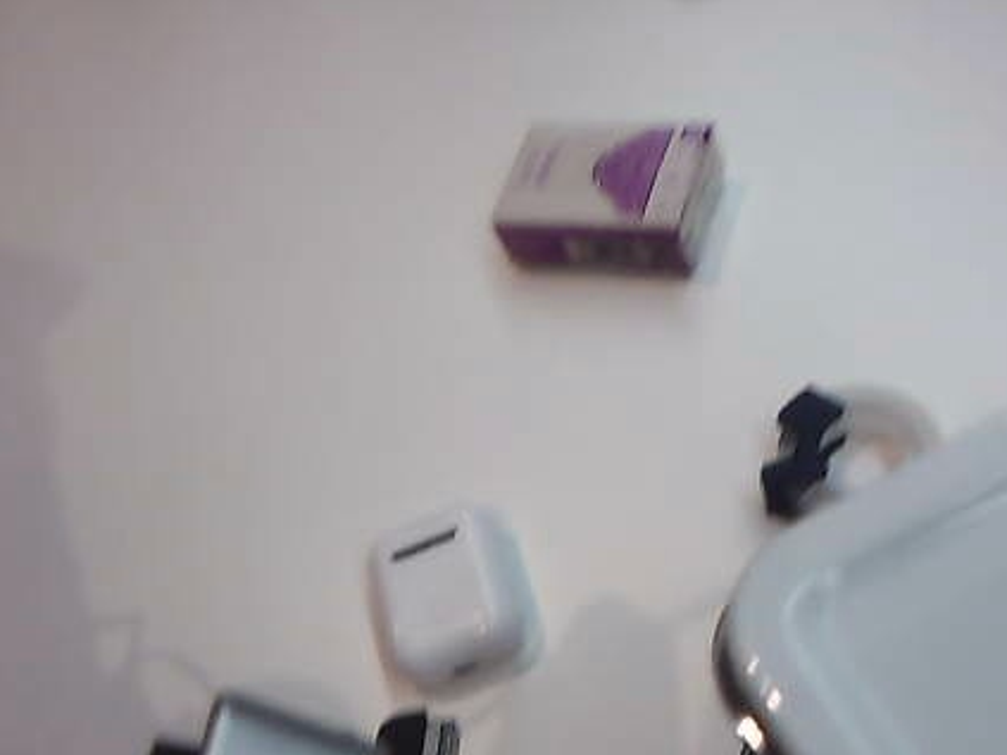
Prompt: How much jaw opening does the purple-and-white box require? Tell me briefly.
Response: About 5.3 cm, judging by the image.

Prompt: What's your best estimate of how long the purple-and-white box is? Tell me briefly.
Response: close to 7.9 cm

